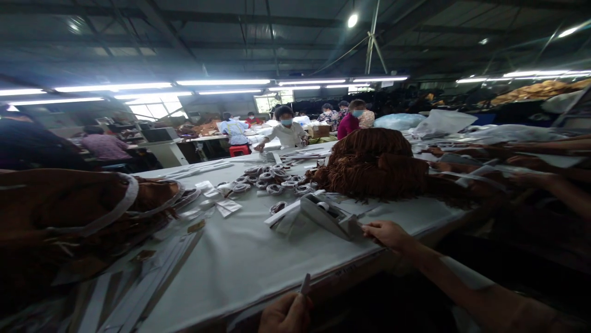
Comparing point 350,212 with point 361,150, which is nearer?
point 350,212

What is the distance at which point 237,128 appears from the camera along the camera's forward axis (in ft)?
9.124

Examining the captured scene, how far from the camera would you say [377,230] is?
1.149 feet

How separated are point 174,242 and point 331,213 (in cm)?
57.3

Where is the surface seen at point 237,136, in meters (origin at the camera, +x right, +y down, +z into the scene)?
(-1.169, -0.836, 3.012)

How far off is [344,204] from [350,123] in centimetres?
175.4

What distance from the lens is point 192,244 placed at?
48.9cm

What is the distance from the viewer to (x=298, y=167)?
3.398 ft

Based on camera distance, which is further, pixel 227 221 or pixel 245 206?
pixel 245 206

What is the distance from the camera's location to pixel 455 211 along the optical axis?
53.0cm

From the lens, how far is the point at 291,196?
0.715 meters

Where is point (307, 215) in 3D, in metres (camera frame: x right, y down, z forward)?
(0.057, 0.247, 0.548)

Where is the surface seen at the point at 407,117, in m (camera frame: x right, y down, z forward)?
(2.403, -1.375, 3.009)

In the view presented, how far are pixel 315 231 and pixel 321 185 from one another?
0.335 m

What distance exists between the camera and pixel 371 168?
58.4 centimetres

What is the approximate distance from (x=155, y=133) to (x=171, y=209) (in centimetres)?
206.8

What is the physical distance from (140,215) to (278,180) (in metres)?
0.570

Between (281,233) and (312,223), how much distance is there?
117 mm

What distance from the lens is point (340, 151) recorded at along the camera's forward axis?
2.490 ft

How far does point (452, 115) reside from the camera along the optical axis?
4.610ft
